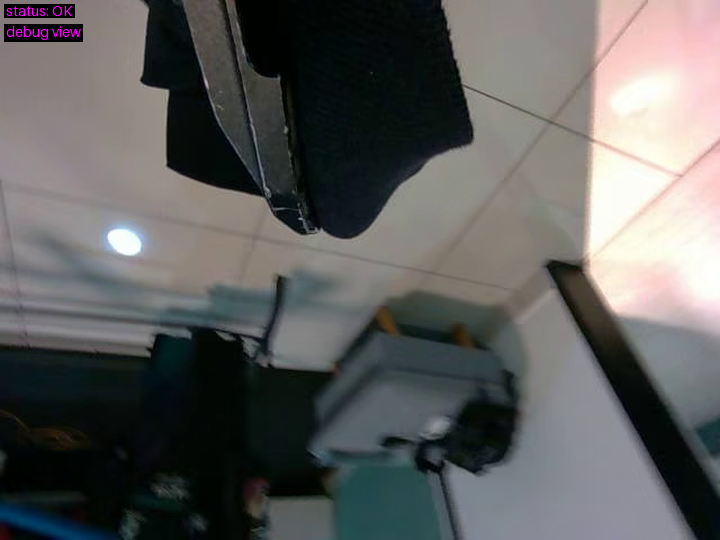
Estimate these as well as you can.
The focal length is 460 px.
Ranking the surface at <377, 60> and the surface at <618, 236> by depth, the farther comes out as the surface at <618, 236>.
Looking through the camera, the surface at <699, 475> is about 930 millimetres away.
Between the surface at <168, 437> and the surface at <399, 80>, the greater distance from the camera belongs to the surface at <168, 437>.
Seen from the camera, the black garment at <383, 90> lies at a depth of 71 millimetres.
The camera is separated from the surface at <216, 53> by 68 millimetres.
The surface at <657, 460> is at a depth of 944 millimetres.
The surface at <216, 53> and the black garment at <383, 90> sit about 26 millimetres from each other.
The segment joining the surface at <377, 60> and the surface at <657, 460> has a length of 1160 millimetres.
